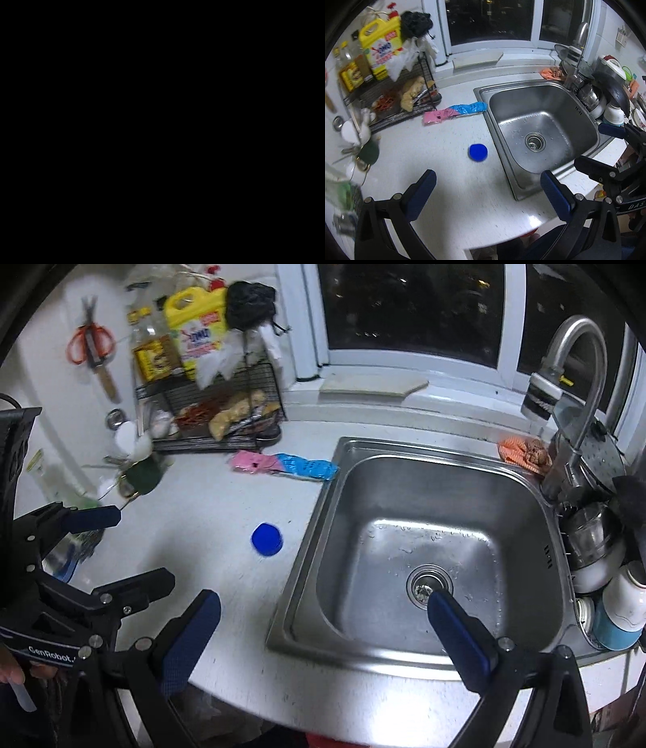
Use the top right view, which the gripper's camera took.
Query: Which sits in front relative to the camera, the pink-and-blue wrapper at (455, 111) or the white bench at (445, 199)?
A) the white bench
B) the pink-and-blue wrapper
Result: A
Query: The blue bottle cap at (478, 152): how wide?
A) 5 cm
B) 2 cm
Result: A
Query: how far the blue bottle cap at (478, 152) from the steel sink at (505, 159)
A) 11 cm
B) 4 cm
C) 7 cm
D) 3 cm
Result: C
